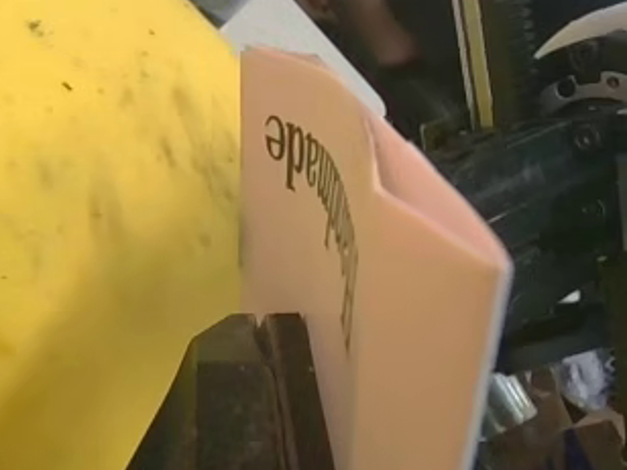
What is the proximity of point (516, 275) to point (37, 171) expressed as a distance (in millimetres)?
129

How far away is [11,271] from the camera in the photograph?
180mm

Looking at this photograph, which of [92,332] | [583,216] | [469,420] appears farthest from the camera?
[92,332]

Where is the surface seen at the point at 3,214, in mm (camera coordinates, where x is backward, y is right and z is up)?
(-189, -76, 5)

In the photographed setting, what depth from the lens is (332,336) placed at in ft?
0.226

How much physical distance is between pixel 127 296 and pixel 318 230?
0.143m

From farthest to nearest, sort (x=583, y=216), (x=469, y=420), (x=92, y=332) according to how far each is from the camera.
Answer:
(x=92, y=332) > (x=583, y=216) > (x=469, y=420)

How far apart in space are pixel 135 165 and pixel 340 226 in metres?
0.193

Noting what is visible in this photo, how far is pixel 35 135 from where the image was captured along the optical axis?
21.9 cm

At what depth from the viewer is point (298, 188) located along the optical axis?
0.272 feet

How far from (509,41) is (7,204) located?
122 mm

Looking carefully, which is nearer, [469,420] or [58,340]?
[469,420]

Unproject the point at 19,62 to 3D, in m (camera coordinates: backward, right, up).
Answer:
(-0.234, -0.088, 0.052)

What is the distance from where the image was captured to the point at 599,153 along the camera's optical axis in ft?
0.490

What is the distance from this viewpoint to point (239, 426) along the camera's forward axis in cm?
6.7

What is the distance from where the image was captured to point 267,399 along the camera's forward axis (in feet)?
0.229

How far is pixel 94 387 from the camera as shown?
179mm

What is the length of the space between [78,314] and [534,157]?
0.110 m

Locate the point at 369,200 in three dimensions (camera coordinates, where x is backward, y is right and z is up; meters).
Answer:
(-0.062, 0.004, 0.003)

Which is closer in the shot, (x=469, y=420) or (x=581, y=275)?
(x=469, y=420)

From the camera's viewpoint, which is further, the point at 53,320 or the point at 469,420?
the point at 53,320

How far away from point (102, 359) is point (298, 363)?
0.407 feet

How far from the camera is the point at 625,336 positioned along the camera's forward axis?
161 mm
